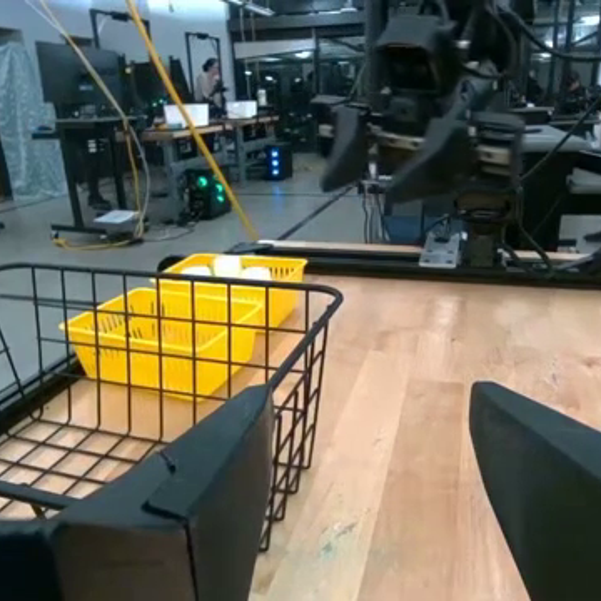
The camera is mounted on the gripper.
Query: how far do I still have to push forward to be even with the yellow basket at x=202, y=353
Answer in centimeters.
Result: Around 31.7 centimeters
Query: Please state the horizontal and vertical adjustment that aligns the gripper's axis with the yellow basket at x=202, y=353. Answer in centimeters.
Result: 11.3 centimeters to the left; 13.8 centimeters down
